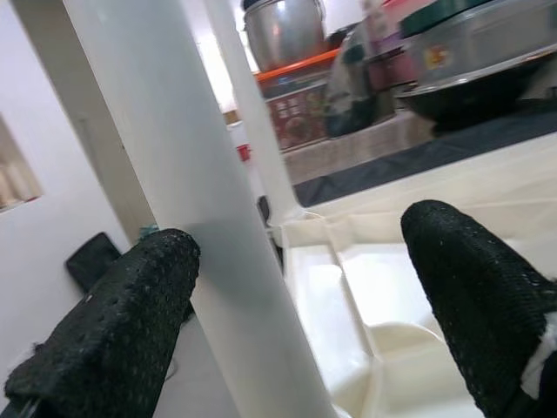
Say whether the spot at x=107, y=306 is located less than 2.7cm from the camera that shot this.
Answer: Nope.
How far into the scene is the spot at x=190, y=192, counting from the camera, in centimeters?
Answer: 10.5
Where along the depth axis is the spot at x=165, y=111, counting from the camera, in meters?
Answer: 0.101
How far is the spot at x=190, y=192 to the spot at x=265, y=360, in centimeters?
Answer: 6.0
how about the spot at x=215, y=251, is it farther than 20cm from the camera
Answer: Nope.
